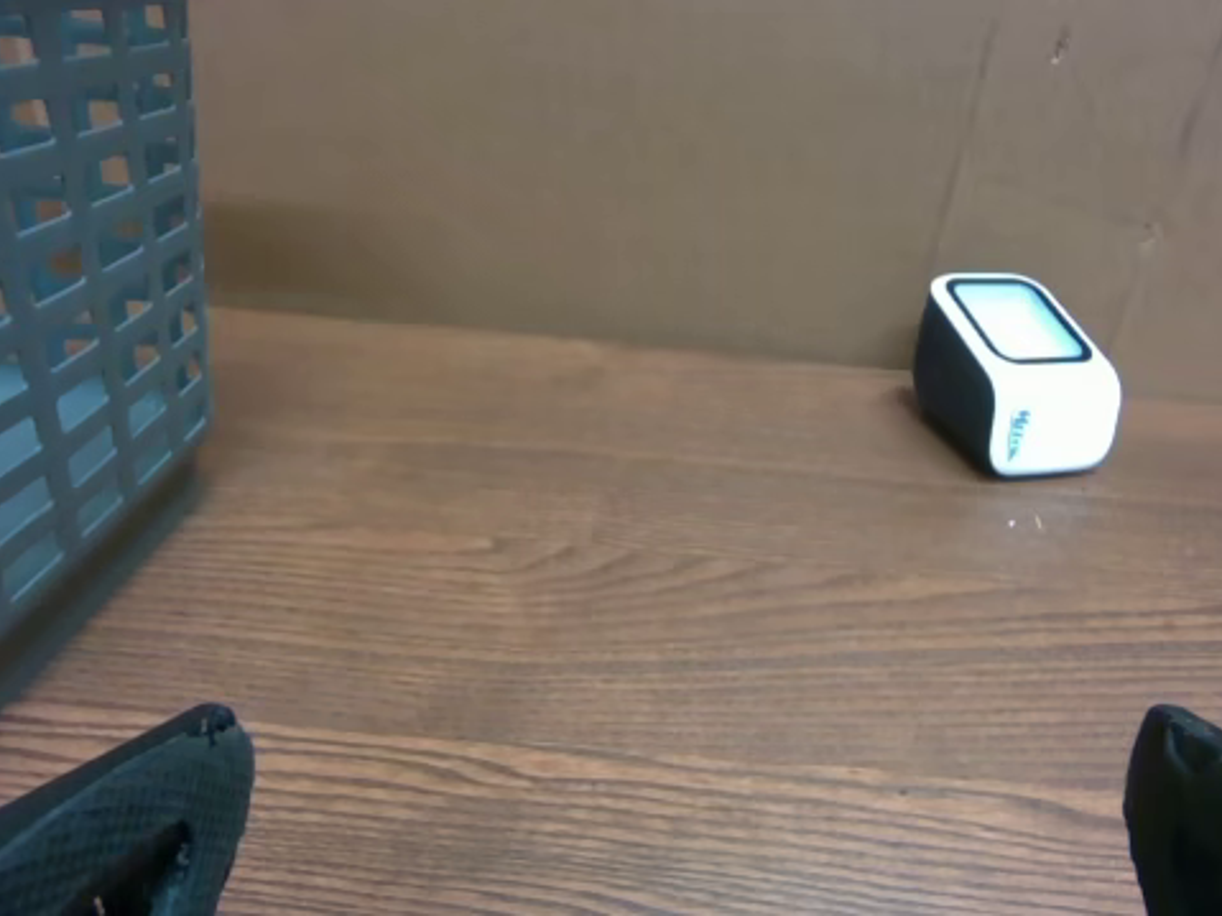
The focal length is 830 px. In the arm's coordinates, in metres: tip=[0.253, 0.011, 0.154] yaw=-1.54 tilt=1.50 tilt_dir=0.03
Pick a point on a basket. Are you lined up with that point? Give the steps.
Basket: at (29, 218)
Spot straight below the gripper: below the picture
Error right in the picture ≈ -0.207 m
Error up in the picture ≈ 0.197 m
Picture right, in the arm's axes = (cos(yaw), sin(yaw)) = (cos(-1.54), sin(-1.54)) = (0.031, -1.000)
Picture up, in the arm's axes = (-sin(yaw), cos(yaw)) = (1.000, 0.031)
Move = error right · picture right + error up · picture up = -0.207 · (0.031, -1.000) + 0.197 · (1.000, 0.031) = (0.191, 0.213) m
Goal = tip + move = (0.253, 0.011) + (0.191, 0.213) = (0.444, 0.224) m
Length of the move = √(0.191² + 0.213²) = 0.286 m
Lined up (within 0.02 m)? 0.286 ≥ 0.02, so no
